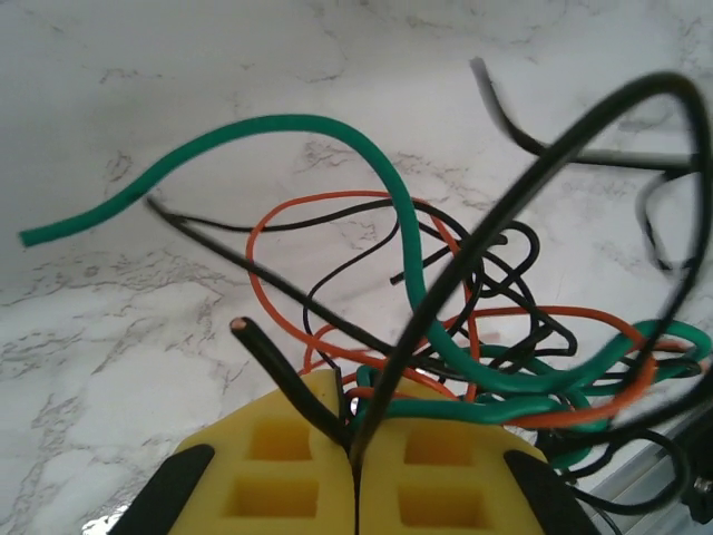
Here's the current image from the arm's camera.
The camera's distance to the spot at (429, 19) is greater than its distance to the spot at (149, 134) by 5.7 cm.
The camera's distance to the spot at (76, 225) is greater than its distance to the spot at (502, 447) by 10.8 cm.
The estimated depth of the spot at (244, 254) from the camera is 20.0 cm.
The 3D distance between the spot at (429, 19) and the spot at (76, 225) comes to 20.7 cm.
In camera coordinates, the spot at (55, 475) has a depth of 16.9 cm.
Seen from the camera, the spot at (85, 343) lies at a depth of 17.4 cm.
